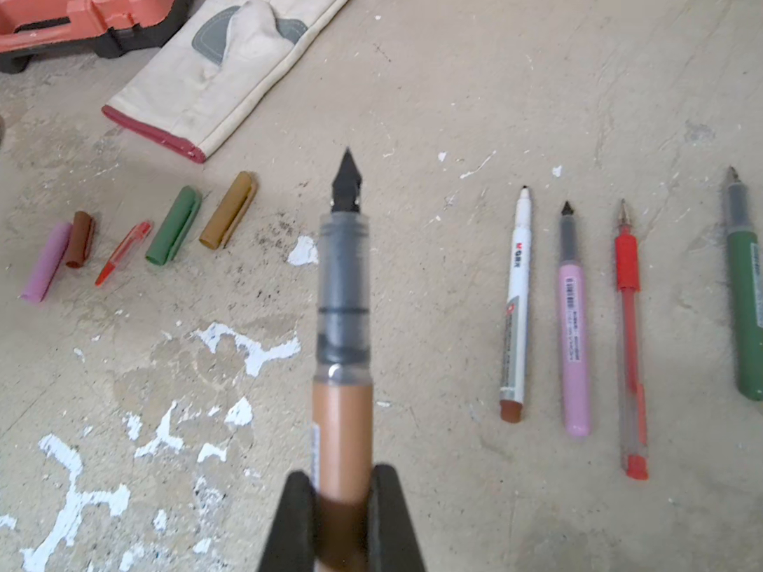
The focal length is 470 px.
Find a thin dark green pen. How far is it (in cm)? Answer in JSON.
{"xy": [743, 241], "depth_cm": 23.6}
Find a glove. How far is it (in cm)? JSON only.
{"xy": [186, 101], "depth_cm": 39.2}
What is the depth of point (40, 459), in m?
0.267
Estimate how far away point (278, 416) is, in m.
0.250
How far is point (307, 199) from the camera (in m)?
0.324
